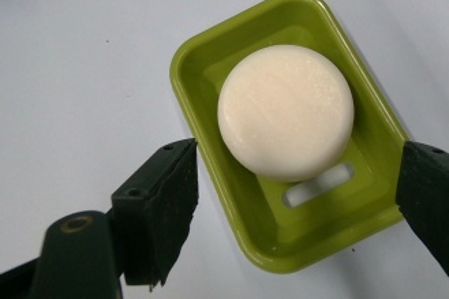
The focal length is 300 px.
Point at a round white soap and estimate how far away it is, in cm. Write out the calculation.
Location: (285, 111)
Edges: (285, 45), (285, 180)
Apparent span = 180 - 45 = 135 px
Physical span: about 6.3 cm
Depth = focal length * physical span / apparent span = 300 * 6.3 / 135 = 14.0 cm
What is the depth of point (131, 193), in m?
0.07
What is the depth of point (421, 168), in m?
0.08
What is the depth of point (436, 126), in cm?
16.9
